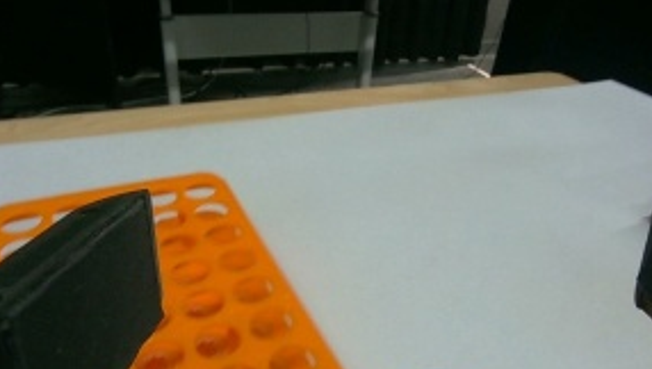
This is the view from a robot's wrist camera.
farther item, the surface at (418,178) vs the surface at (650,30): surface at (650,30)
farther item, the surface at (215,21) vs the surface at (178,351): surface at (215,21)
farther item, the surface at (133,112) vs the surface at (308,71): surface at (308,71)
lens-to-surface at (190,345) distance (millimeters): 197
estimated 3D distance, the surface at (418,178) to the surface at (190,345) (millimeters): 265
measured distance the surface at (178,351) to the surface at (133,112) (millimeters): 390
